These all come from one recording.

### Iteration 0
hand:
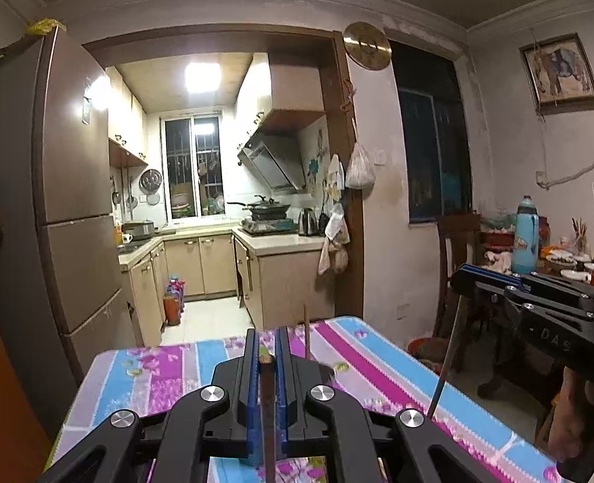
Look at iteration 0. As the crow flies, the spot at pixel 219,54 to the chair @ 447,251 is 2.32 m.

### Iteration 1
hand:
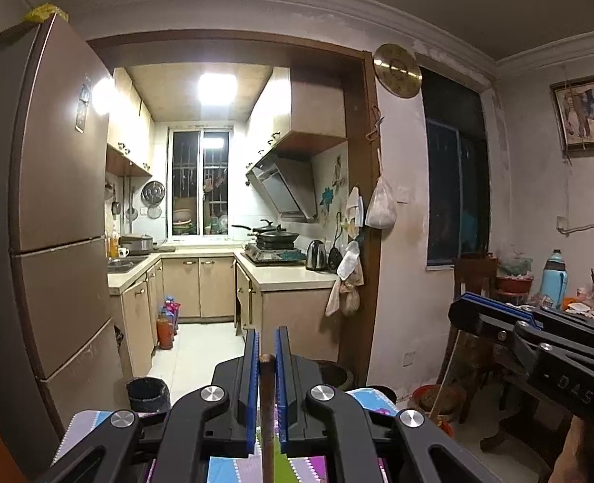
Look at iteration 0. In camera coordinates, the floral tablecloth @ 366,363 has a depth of 0.61 m.
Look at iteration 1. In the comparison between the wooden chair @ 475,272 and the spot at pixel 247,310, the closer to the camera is the wooden chair @ 475,272.
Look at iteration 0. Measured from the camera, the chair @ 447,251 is 1.90 m away.
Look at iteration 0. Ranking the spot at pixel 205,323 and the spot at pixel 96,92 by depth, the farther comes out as the spot at pixel 205,323.
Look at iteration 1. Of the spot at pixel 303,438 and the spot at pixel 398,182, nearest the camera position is the spot at pixel 303,438.
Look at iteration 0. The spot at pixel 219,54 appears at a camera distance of 2.00 m.
